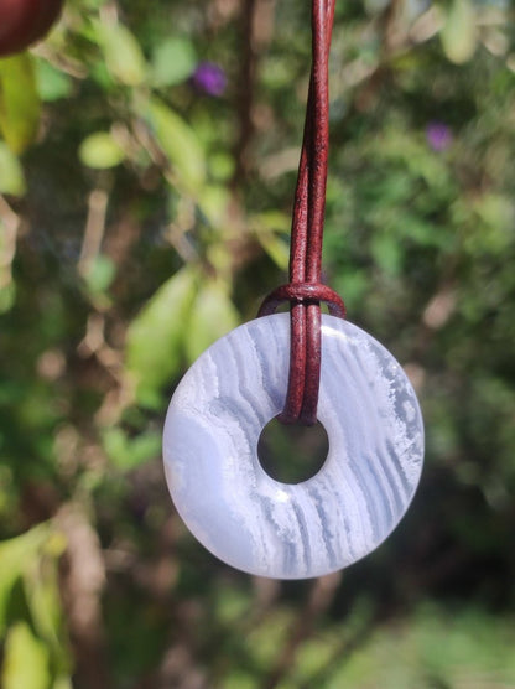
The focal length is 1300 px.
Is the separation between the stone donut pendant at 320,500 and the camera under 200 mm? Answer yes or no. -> Yes.
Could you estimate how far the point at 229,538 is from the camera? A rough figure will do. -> 6 in.
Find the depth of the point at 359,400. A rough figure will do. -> 6 in.
